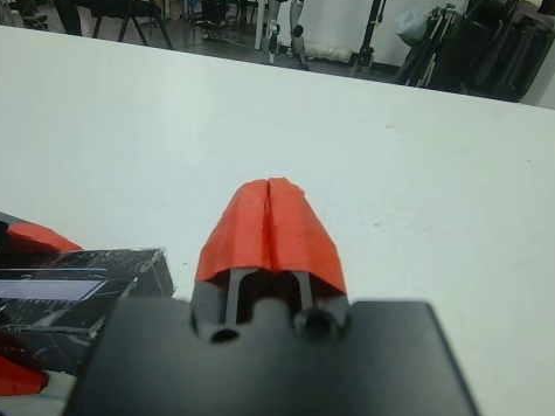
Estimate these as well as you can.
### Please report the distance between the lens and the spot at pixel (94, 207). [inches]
Approximately 8.9 inches

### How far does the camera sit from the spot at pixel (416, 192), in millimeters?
Approximately 284 millimeters

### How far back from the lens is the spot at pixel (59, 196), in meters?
Approximately 0.232 meters

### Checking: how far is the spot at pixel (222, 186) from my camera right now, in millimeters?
Approximately 262 millimeters

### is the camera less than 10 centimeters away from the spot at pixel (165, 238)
No

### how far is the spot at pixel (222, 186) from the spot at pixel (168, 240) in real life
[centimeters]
Approximately 6.7 centimeters

